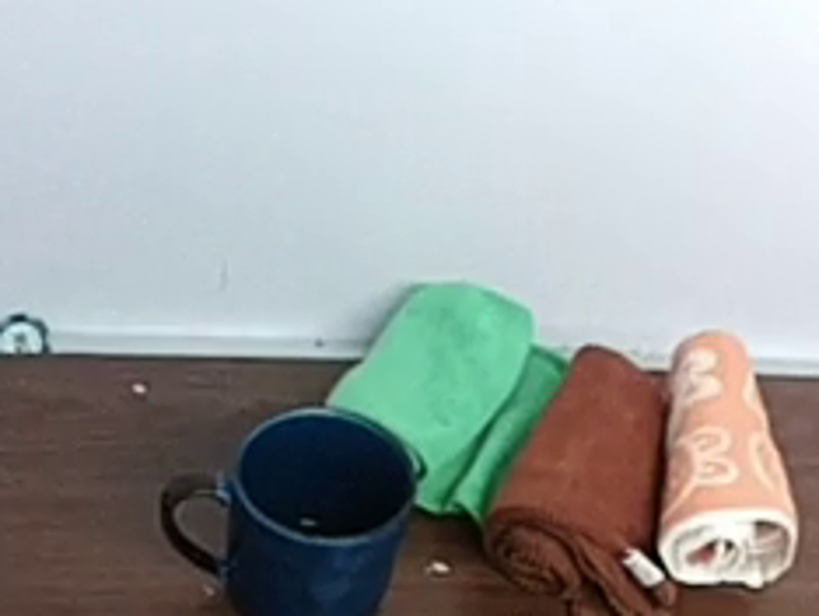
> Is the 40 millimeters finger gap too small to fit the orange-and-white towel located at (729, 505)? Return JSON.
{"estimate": true}
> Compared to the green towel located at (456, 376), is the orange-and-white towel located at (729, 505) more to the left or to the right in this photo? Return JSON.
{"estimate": "right"}
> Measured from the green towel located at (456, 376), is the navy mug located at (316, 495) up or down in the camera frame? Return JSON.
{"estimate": "down"}
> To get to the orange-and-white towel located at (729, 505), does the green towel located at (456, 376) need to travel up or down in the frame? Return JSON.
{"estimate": "down"}
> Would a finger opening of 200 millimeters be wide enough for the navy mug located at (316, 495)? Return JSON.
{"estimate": true}
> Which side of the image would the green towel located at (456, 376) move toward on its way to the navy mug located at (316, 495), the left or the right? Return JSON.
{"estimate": "left"}
